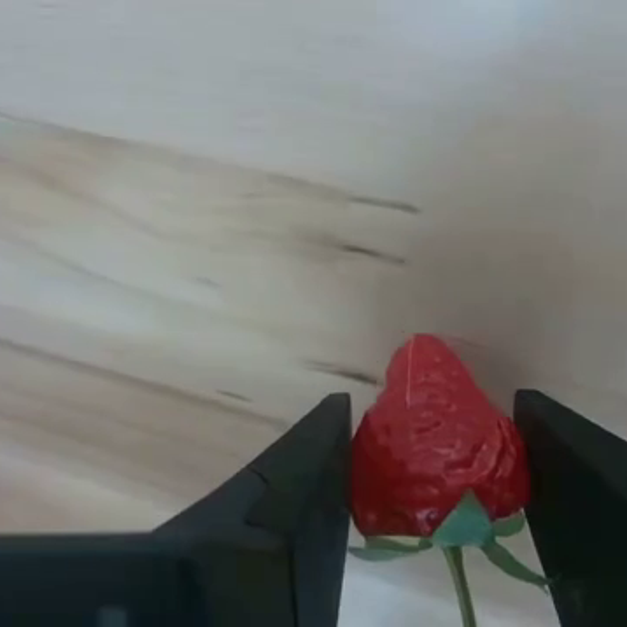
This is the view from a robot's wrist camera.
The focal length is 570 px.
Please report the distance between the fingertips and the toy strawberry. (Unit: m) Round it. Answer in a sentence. Measured from the fingertips, the toy strawberry is 0.02 metres away.
